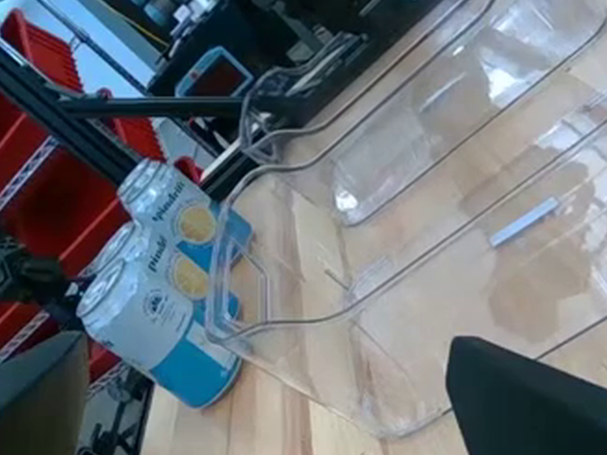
When you look at this photo, can you tell me which of the two, point (596, 112) or point (134, 38), is positioned farther away from the camera that took it?
point (134, 38)

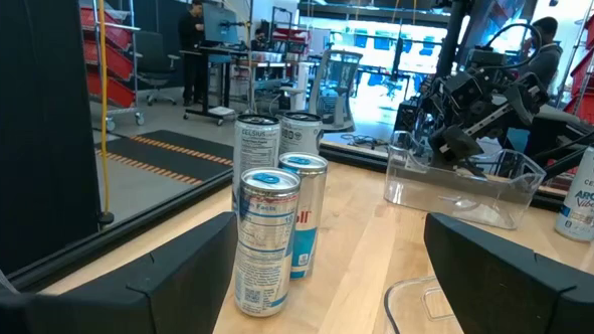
When you look at this photo, can you tell me which of the two, point (222, 277) or point (60, 175), is positioned farther away from the camera that took it?
point (60, 175)

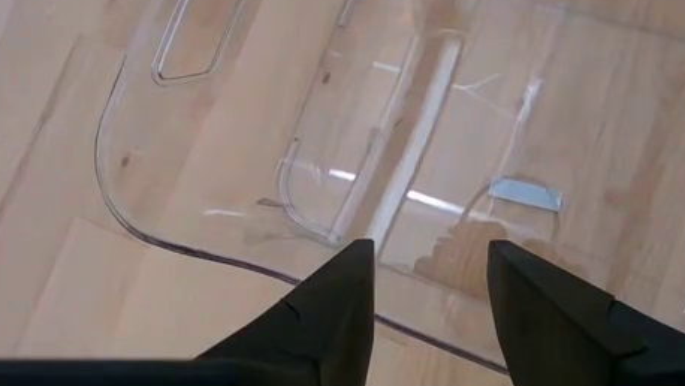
When you look at this photo, can you tell me which of the two, point (507, 97) or point (207, 38), is positioned farther away from the camera that took it?
point (207, 38)

